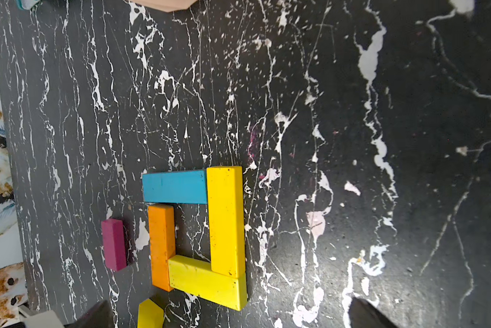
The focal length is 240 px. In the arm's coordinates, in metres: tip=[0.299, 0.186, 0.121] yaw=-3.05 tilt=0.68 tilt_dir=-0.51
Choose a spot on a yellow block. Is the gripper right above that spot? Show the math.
Yellow block: pixel (194, 278)
Where the gripper would land: (314, 232)
Error right in the picture: about -0.111 m
Error up in the picture: about -0.061 m
Picture right, in the arm's axes = (cos(yaw), sin(yaw)) = (cos(-3.05), sin(-3.05)) = (-0.996, -0.091)
Picture up, in the arm's axes = (-sin(yaw), cos(yaw)) = (0.091, -0.996)
Move = error right * picture right + error up * picture up = -0.111 * (-0.996, -0.091) + (-0.061) * (0.091, -0.996) = (0.105, 0.071) m
Target = tip + move = (0.299, 0.186) + (0.105, 0.071) = (0.404, 0.257) m
Length of the move = sqrt(0.105^2 + 0.071^2) = 0.127 m
Lined up (within 0.02 m)? 0.127 >= 0.02, so no
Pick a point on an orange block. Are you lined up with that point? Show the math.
Orange block: pixel (162, 231)
Where the gripper would land: (314, 232)
Error right in the picture: about -0.155 m
Error up in the picture: about -0.025 m
Picture right, in the arm's axes = (cos(yaw), sin(yaw)) = (cos(-3.05), sin(-3.05)) = (-0.996, -0.091)
Picture up, in the arm's axes = (-sin(yaw), cos(yaw)) = (0.091, -0.996)
Move = error right * picture right + error up * picture up = -0.155 * (-0.996, -0.091) + (-0.025) * (0.091, -0.996) = (0.152, 0.039) m
Target = tip + move = (0.299, 0.186) + (0.152, 0.039) = (0.451, 0.225) m
Length of the move = sqrt(0.152^2 + 0.039^2) = 0.157 m
Lined up (within 0.02 m)? 0.157 >= 0.02, so no
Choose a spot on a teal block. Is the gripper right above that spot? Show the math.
Teal block: pixel (172, 187)
Where the gripper would land: (314, 232)
Error right in the picture: about -0.138 m
Error up in the picture: about 0.021 m
Picture right, in the arm's axes = (cos(yaw), sin(yaw)) = (cos(-3.05), sin(-3.05)) = (-0.996, -0.091)
Picture up, in the arm's axes = (-sin(yaw), cos(yaw)) = (0.091, -0.996)
Move = error right * picture right + error up * picture up = -0.138 * (-0.996, -0.091) + 0.021 * (0.091, -0.996) = (0.139, -0.008) m
Target = tip + move = (0.299, 0.186) + (0.139, -0.008) = (0.438, 0.178) m
Length of the move = sqrt(0.139^2 + (-0.008)^2) = 0.139 m
Lined up (within 0.02 m)? 0.139 >= 0.02, so no
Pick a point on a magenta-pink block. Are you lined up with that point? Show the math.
Magenta-pink block: pixel (111, 225)
Where the gripper would land: (314, 232)
Error right in the picture: about -0.253 m
Error up in the picture: about -0.037 m (measured parallel to the ground, though from here the point appears above the landing spot)
Picture right, in the arm's axes = (cos(yaw), sin(yaw)) = (cos(-3.05), sin(-3.05)) = (-0.996, -0.091)
Picture up, in the arm's axes = (-sin(yaw), cos(yaw)) = (0.091, -0.996)
Move = error right * picture right + error up * picture up = -0.253 * (-0.996, -0.091) + (-0.037) * (0.091, -0.996) = (0.249, 0.060) m
Target = tip + move = (0.299, 0.186) + (0.249, 0.060) = (0.548, 0.246) m
Length of the move = sqrt(0.249^2 + 0.060^2) = 0.256 m
Lined up (within 0.02 m)? 0.256 >= 0.02, so no
